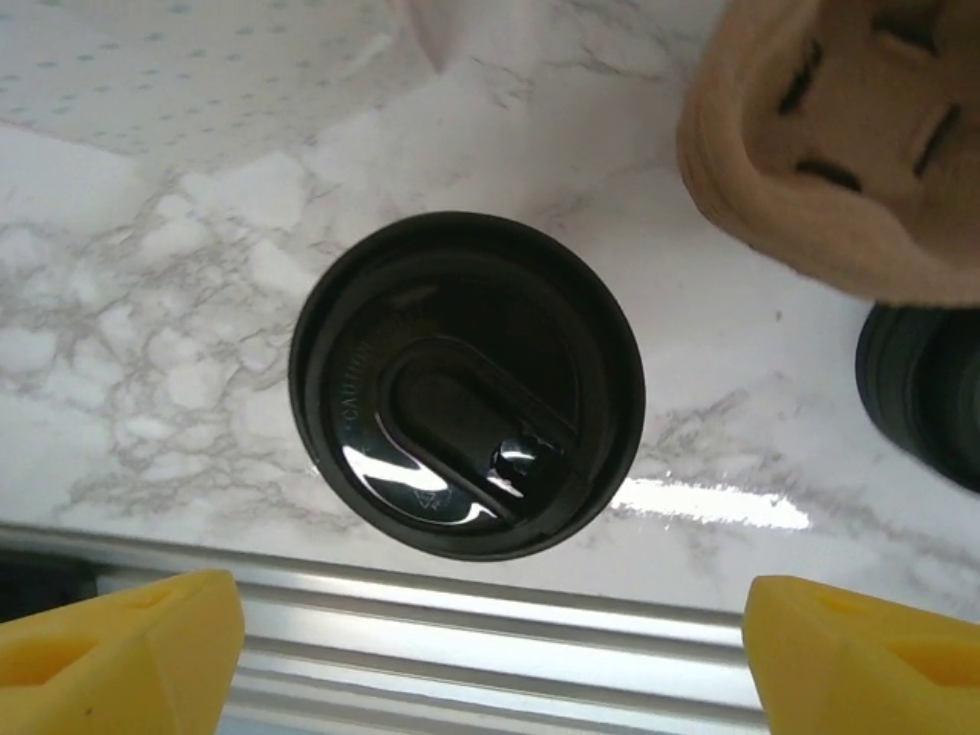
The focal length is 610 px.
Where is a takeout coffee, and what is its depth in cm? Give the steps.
Pixel: (467, 383)
Edges: (322, 276), (613, 495)
Size in the image = sqrt((613 - 322)^2 + (495 - 276)^2) = 364 px
Physical size: about 8.5 cm
Distance from the camera = focal length * physical size / size in the image = 610 * 8.5 / 364 = 14.2 cm
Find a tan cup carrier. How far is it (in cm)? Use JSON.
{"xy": [842, 138], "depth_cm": 18.7}
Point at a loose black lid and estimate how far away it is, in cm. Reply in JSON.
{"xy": [927, 391], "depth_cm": 20.0}
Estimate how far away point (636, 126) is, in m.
0.236
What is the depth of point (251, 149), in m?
0.237
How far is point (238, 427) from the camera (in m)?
0.287
